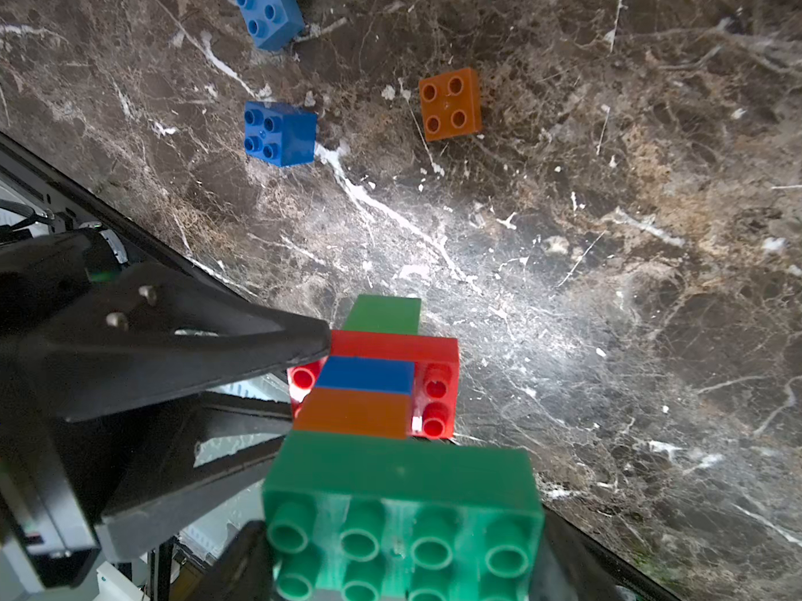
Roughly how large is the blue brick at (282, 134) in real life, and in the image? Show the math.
True size: about 4.8 cm
Edges: (245, 133), (315, 136)
Size in pixels = sqrt((315 - 245)^2 + (136 - 133)^2) = 70 px
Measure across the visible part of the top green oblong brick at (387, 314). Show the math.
True size: about 3.1 cm
Edges: (350, 312), (419, 317)
Size in pixels = sqrt((419 - 350)^2 + (317 - 312)^2) = 69 px
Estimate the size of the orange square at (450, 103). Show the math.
True size: about 3.5 cm
Edges: (420, 108), (479, 100)
Size in pixels = sqrt((479 - 420)^2 + (108 - 100)^2) = 60 px
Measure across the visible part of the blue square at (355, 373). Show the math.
True size: about 3.1 cm
Edges: (321, 371), (413, 378)
Size in pixels = sqrt((413 - 321)^2 + (378 - 371)^2) = 92 px
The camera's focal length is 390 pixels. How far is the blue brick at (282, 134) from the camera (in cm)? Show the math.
Distance from the camera = focal length * true size / size in pixels = 390 * 4.8 / 70 = 26.7 cm
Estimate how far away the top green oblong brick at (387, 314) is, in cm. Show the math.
Distance from the camera = focal length * true size / size in pixels = 390 * 3.1 / 69 = 17.5 cm
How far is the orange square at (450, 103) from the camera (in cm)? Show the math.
Distance from the camera = focal length * true size / size in pixels = 390 * 3.5 / 60 = 22.8 cm
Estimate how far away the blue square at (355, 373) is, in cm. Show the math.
Distance from the camera = focal length * true size / size in pixels = 390 * 3.1 / 92 = 13.1 cm
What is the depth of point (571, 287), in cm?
26.0
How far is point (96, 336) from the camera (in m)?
0.108
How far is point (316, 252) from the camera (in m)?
0.331
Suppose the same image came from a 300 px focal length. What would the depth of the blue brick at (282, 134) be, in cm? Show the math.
Distance from the camera = focal length * true size / size in pixels = 300 * 4.8 / 70 = 20.6 cm
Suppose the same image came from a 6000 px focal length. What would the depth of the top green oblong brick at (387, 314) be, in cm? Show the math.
Distance from the camera = focal length * true size / size in pixels = 6000 * 3.1 / 69 = 269.6 cm
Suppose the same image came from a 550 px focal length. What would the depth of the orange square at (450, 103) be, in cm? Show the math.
Distance from the camera = focal length * true size / size in pixels = 550 * 3.5 / 60 = 32.1 cm
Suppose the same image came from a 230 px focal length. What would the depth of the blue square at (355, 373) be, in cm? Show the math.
Distance from the camera = focal length * true size / size in pixels = 230 * 3.1 / 92 = 7.8 cm
